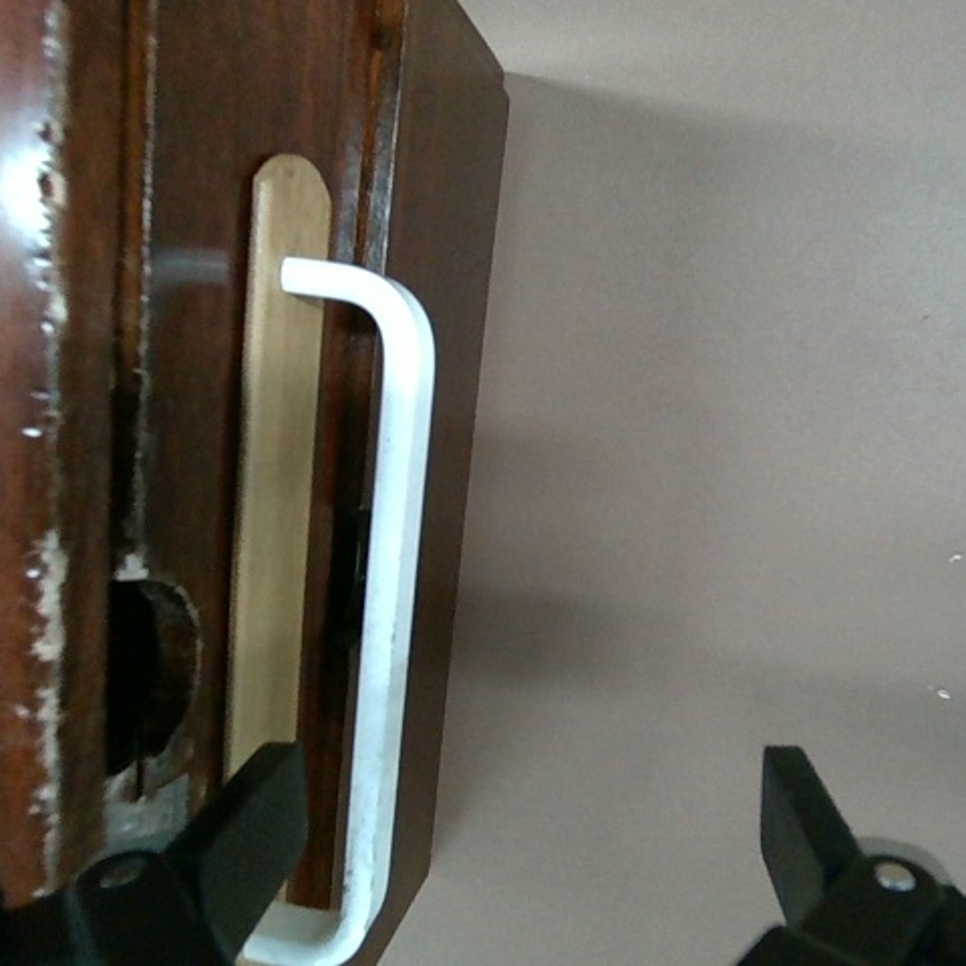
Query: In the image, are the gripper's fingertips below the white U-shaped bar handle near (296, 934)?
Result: No.
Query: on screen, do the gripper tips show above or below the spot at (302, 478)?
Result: In the picture, the gripper tips are below the spot at (302, 478).
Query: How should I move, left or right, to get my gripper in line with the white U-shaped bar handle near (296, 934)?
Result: It's left for the white U-shaped bar handle near (296, 934).
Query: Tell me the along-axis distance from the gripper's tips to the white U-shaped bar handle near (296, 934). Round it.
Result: Around 2 centimeters forward.
